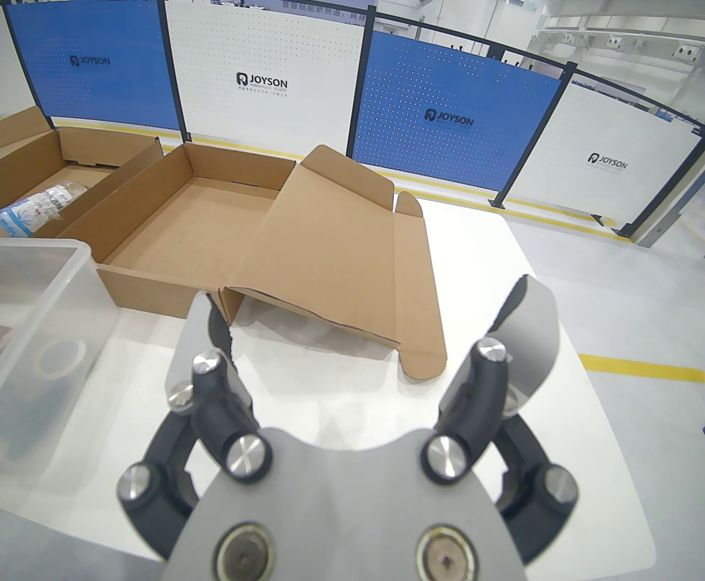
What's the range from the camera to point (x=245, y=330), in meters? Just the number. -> 0.307
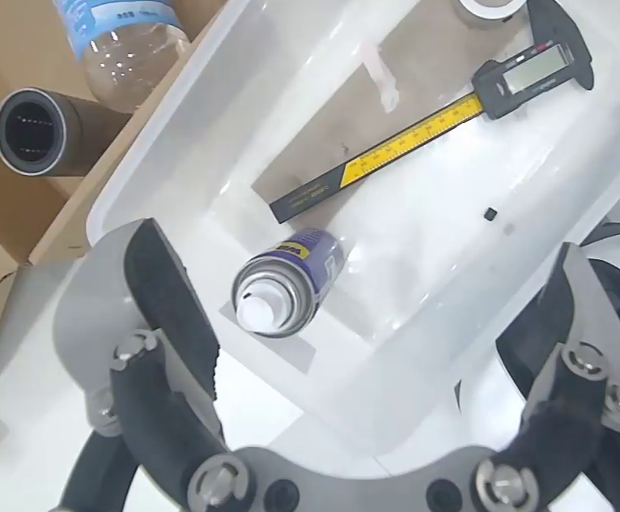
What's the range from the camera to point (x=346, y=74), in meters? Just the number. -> 0.256
